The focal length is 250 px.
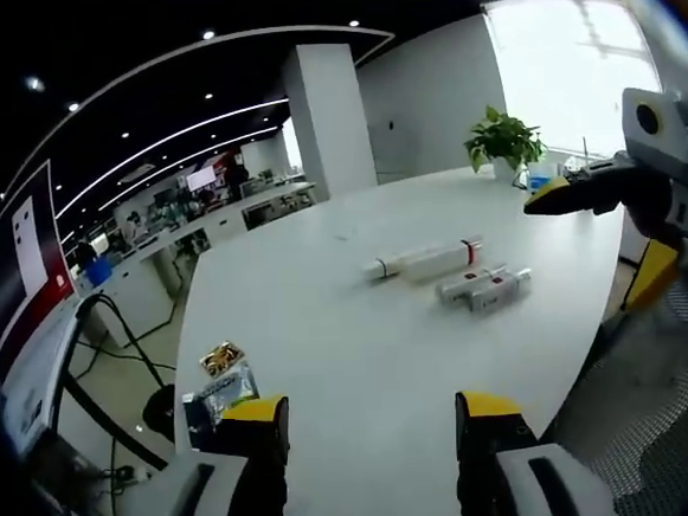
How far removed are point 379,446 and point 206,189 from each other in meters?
5.19

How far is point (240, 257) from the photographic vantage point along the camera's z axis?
75.1cm

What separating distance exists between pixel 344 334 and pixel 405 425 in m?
0.15

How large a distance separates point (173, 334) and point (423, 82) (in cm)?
389.5

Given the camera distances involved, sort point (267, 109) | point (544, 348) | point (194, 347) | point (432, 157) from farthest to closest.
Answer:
point (267, 109) > point (432, 157) > point (194, 347) > point (544, 348)

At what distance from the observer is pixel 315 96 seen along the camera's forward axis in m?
2.38

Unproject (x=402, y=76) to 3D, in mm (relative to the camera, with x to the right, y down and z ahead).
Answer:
(692, -2477, 2652)

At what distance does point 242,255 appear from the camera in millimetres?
775

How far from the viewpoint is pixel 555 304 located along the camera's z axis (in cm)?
24.5

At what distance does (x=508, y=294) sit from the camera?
0.920 feet

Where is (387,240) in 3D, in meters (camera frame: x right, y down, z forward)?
(0.101, -0.040, 0.576)

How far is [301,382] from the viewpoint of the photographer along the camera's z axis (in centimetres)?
25.6

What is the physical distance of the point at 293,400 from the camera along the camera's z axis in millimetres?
235

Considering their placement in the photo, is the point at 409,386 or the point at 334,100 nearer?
the point at 409,386

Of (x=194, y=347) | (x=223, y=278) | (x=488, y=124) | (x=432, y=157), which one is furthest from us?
(x=432, y=157)

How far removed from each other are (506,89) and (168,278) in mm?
4371

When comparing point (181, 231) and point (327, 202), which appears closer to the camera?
point (327, 202)

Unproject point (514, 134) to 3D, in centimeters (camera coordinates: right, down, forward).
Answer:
(74.4, -59.1, 83.8)

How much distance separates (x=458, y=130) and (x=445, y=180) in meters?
1.77

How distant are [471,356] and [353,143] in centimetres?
292.3

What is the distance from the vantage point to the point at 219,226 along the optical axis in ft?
7.01

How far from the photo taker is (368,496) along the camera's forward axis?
0.410 ft

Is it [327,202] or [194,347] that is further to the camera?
[327,202]
